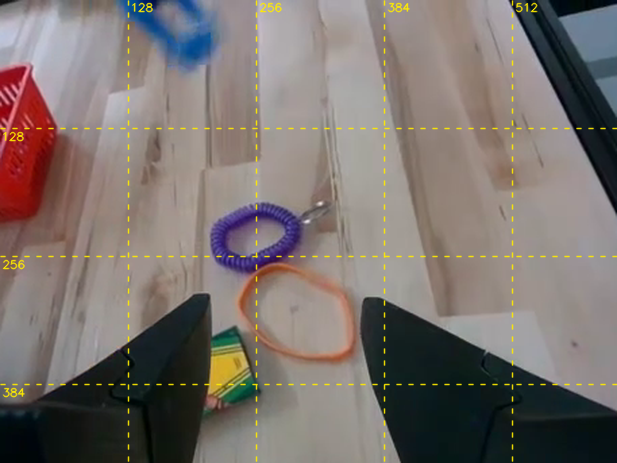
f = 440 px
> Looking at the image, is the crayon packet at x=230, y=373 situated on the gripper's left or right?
Looks like left.
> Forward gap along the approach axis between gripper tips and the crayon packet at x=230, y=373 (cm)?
8.7 cm forward.
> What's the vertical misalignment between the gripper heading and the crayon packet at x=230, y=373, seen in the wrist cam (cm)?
7.9 cm down in the wrist view.
